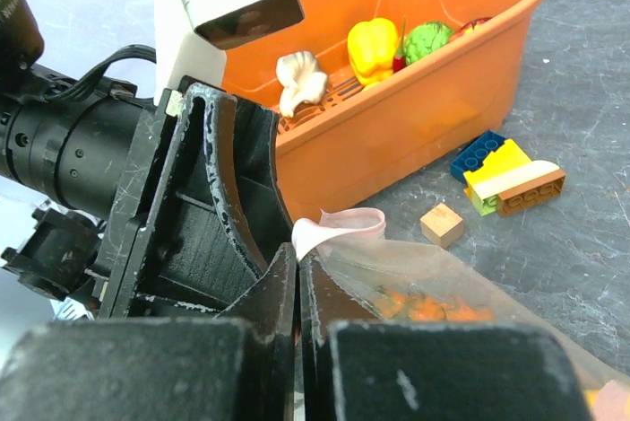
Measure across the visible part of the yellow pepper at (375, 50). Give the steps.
Actual span ~ 6.4 cm
Opposite edges: (349, 57), (397, 46)
Apparent span = sqrt((397 - 349)**2 + (57 - 46)**2) = 49 px
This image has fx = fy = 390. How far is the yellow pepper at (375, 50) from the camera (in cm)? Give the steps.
Depth = focal length * actual span / apparent span = 390 * 6.4 / 49 = 50.9 cm
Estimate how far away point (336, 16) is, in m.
0.54
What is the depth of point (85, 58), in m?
0.64
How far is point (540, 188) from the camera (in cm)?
37.7
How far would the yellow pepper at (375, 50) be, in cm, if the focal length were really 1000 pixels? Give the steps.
Depth = focal length * actual span / apparent span = 1000 * 6.4 / 49 = 130.6 cm
